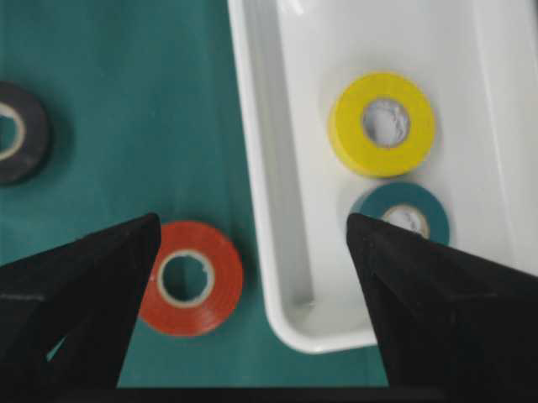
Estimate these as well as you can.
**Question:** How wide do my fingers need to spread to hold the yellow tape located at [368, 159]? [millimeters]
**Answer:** 73 millimeters

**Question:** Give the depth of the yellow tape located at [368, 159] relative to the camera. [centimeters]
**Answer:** 37.4 centimeters

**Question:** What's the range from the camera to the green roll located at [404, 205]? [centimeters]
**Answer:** 37.7 centimeters

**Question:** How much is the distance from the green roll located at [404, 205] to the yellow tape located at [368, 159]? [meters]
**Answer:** 0.041 meters

